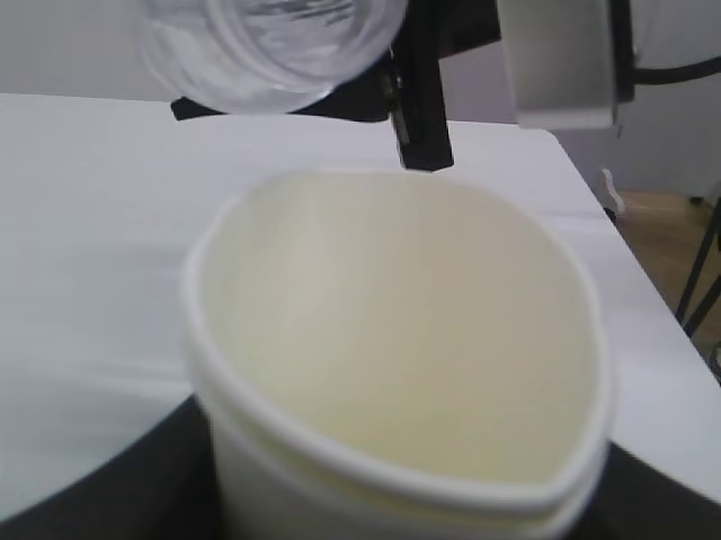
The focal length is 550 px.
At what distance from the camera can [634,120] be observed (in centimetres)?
162.2

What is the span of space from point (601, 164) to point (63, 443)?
175.9 cm

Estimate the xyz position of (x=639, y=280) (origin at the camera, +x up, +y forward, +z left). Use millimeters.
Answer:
(-16, 301, -150)

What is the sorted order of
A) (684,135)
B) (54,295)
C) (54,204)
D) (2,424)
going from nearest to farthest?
(2,424) < (54,295) < (54,204) < (684,135)

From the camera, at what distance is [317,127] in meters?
0.48

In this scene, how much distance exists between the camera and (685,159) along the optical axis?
1.68 meters

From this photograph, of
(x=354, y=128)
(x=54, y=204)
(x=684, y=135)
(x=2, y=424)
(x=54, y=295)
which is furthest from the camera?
(x=684, y=135)

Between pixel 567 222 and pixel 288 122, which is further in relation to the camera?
pixel 288 122

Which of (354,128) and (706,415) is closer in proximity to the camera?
(706,415)

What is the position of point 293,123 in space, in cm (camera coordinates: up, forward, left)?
(11.3, 48.5, 5.9)

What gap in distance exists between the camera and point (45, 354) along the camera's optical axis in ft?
0.76

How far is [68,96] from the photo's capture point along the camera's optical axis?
546mm

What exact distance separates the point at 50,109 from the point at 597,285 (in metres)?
0.46

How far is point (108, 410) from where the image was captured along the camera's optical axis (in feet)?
0.69

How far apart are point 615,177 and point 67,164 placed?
1.67 meters

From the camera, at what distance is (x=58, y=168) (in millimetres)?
389

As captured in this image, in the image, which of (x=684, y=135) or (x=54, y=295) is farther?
(x=684, y=135)

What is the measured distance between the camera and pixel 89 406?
0.21m

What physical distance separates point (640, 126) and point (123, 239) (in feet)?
5.46

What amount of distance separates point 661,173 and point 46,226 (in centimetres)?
179.5

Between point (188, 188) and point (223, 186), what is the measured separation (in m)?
0.02

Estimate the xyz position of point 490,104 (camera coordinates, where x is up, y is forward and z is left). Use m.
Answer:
(0.157, 0.589, -0.138)

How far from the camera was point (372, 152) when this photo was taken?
1.439 feet
